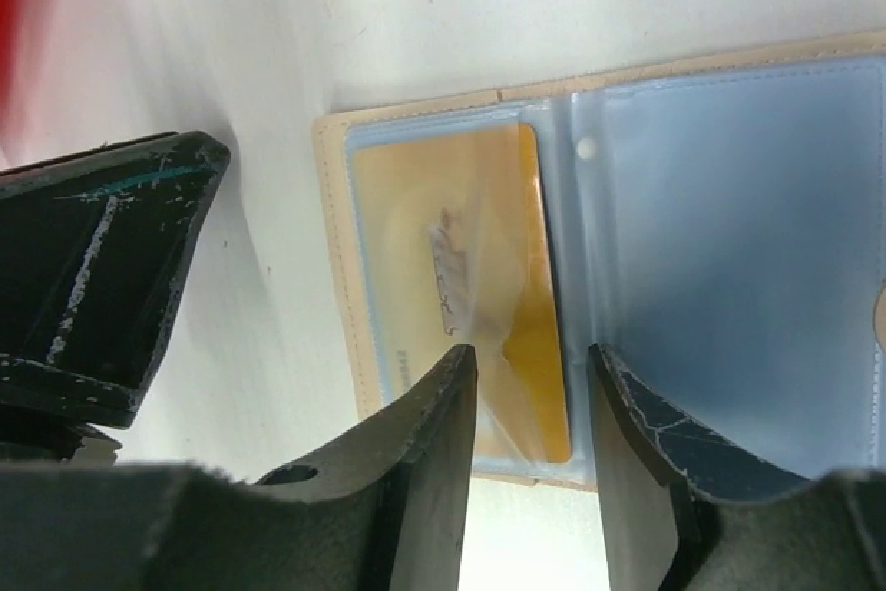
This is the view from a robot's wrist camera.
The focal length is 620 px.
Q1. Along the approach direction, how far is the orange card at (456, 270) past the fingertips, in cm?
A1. About 2.4 cm.

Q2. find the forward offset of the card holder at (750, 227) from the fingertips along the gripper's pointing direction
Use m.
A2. Around 0.010 m forward.

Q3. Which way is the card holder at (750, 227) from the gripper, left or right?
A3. From what I can see, right.

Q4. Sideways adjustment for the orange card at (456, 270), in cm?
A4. Just about 2.0 cm to the left.

